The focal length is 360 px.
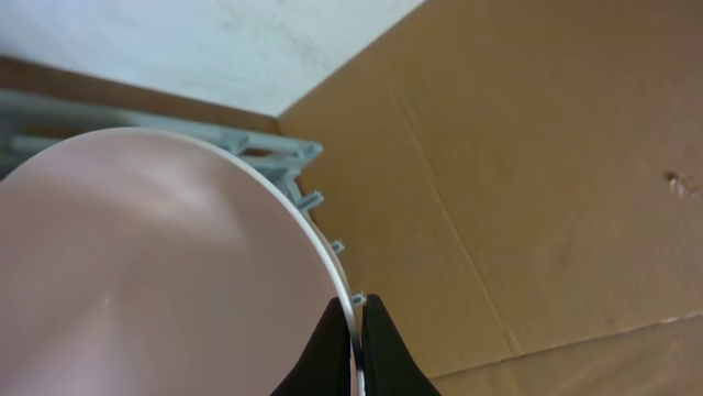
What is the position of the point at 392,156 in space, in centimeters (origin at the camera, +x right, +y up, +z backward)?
(5.4, 4.8, -43.1)

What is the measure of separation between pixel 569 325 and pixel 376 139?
28.3 centimetres

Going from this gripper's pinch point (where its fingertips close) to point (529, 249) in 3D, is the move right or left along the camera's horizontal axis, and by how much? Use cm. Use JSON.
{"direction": "right", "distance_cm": 18.3}

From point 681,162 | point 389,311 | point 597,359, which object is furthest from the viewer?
point 389,311

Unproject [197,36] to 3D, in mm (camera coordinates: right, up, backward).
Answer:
(-140, 148, -328)

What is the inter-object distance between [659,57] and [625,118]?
54 millimetres

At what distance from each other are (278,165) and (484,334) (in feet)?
0.926

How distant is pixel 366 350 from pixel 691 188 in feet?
1.201

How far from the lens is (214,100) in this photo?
42.7 centimetres

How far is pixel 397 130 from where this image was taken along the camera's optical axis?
427 millimetres

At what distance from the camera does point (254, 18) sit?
33.5 cm

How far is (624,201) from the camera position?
317 millimetres

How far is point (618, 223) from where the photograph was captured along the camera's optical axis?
320 mm

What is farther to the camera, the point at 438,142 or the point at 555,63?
the point at 438,142

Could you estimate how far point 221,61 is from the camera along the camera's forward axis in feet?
1.214

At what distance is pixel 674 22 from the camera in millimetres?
300

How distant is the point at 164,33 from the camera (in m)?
0.310

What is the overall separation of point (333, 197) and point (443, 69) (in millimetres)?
205

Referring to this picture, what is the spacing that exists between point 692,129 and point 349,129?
0.331 m

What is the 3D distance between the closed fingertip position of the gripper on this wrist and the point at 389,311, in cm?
35.8

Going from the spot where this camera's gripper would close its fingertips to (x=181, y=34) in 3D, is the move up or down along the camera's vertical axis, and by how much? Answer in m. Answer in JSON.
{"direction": "up", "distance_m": 0.181}

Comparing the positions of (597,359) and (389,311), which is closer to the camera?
(597,359)

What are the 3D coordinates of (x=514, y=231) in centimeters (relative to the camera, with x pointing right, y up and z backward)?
(17.0, -3.6, -36.3)

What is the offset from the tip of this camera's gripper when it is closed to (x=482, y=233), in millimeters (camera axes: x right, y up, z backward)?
(143, -5, -284)

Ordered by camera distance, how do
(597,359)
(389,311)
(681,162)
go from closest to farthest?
(681,162)
(597,359)
(389,311)

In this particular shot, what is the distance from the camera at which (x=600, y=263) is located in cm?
32.8

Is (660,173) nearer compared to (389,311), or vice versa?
(660,173)
